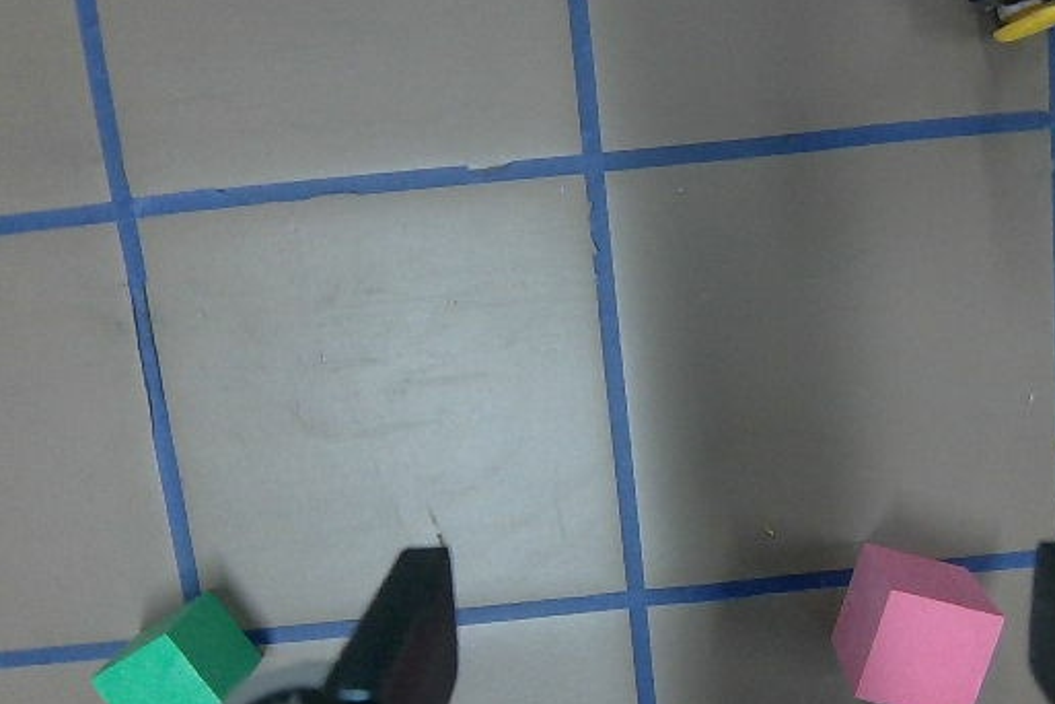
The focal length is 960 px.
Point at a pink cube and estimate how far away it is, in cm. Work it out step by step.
Pixel: (918, 626)
Opposite edges: (841, 609), (989, 659)
Apparent size = sqrt((989 - 841)**2 + (659 - 609)**2) = 156 px
Physical size ~ 7.9 cm
Distance from the camera = focal length * physical size / apparent size = 960 * 7.9 / 156 = 48.6 cm
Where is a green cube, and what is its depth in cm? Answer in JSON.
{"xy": [169, 682], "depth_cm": 47.6}
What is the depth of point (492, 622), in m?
0.529
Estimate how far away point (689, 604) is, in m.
0.529
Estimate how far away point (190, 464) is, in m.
0.510
